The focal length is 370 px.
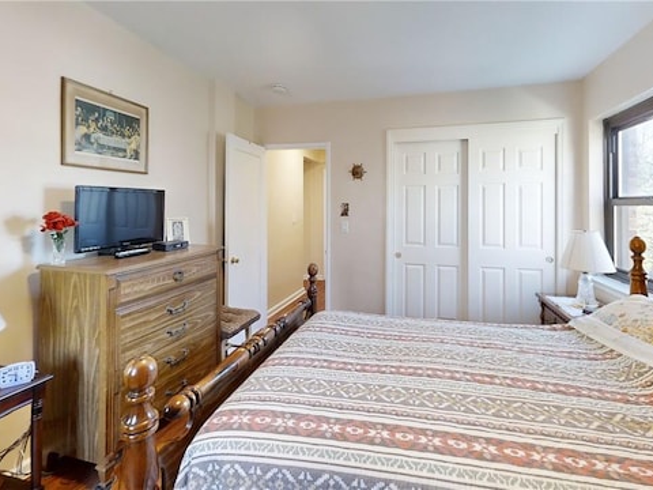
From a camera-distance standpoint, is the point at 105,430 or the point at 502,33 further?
the point at 502,33

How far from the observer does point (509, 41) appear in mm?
2433

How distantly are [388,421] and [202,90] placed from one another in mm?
3147

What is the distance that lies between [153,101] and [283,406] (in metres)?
2.51

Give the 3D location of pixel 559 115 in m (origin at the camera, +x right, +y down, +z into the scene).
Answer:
(2.09, -1.16, 3.16)

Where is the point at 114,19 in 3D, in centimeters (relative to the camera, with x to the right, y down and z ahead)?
(-129, -138, 233)

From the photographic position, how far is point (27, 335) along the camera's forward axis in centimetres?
194

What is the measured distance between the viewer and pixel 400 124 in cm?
360

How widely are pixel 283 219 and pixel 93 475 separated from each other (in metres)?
3.65

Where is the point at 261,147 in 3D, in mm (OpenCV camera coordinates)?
(-665, -1017, 3881)

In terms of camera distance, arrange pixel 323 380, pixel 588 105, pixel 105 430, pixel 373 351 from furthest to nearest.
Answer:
pixel 588 105
pixel 105 430
pixel 373 351
pixel 323 380

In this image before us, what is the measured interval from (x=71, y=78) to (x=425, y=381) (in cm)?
239

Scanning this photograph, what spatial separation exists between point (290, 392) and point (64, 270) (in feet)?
4.48

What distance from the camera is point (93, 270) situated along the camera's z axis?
1756 millimetres

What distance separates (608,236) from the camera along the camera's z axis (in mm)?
2911

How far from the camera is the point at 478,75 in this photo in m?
3.02

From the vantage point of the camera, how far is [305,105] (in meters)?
3.88

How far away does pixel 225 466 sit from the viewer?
2.88 feet

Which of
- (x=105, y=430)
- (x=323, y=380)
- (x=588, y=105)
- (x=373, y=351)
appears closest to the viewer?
(x=323, y=380)

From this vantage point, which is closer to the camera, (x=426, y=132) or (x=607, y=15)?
(x=607, y=15)

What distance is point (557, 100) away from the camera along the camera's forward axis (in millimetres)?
3168

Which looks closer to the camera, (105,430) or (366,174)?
(105,430)

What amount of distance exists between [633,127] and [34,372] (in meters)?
3.94
